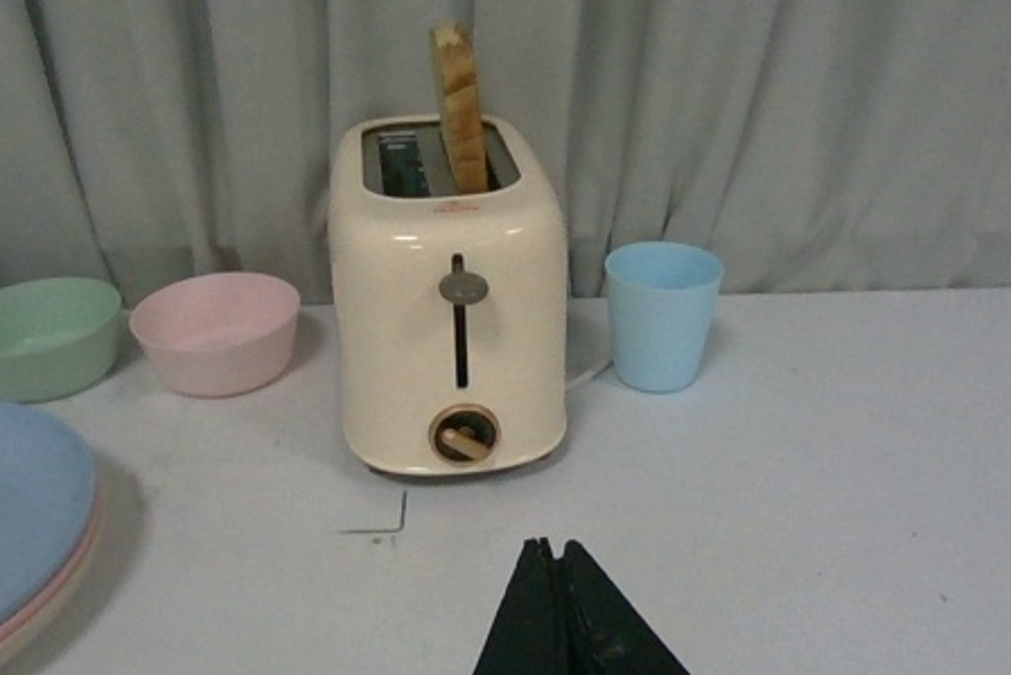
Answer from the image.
> If this camera image were flipped horizontally once, which side of the cream toaster would the blue cup be on: right or left?
Left
> Should a centred tool travel away from or towards the left side of the frame to grab the blue cup?
Away from
